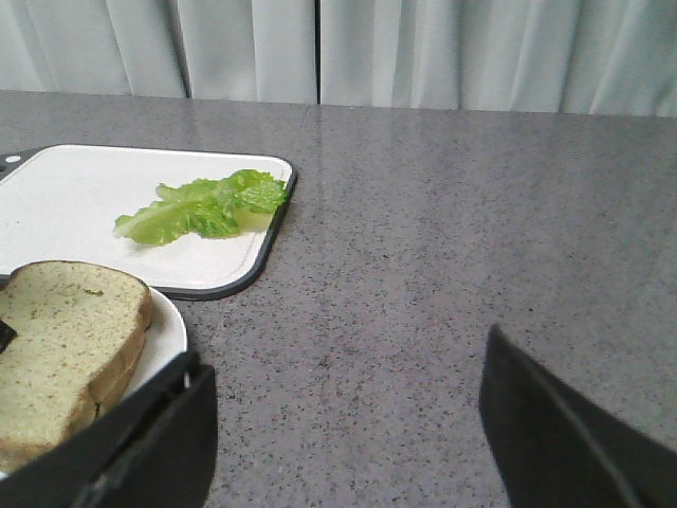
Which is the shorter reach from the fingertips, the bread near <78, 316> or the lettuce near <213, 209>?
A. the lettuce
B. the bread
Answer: B. the bread
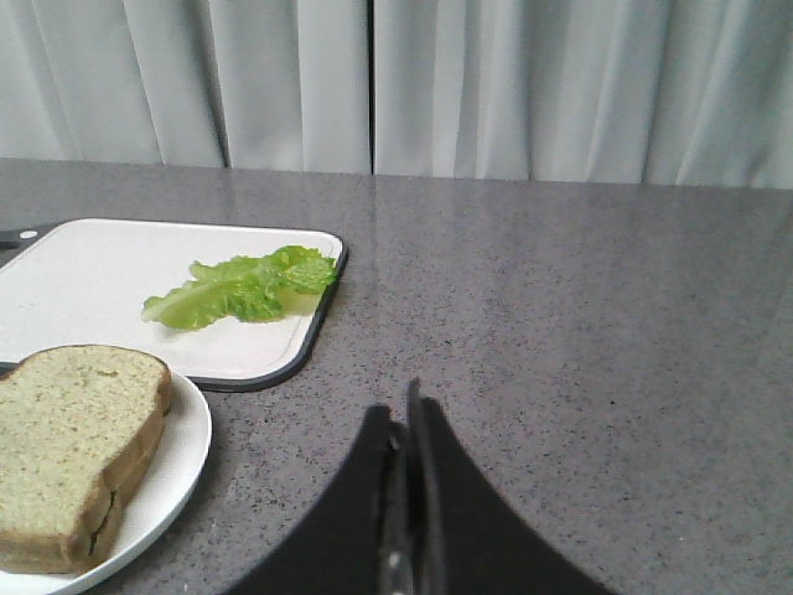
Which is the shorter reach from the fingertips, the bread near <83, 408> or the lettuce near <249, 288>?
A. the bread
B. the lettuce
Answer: A. the bread
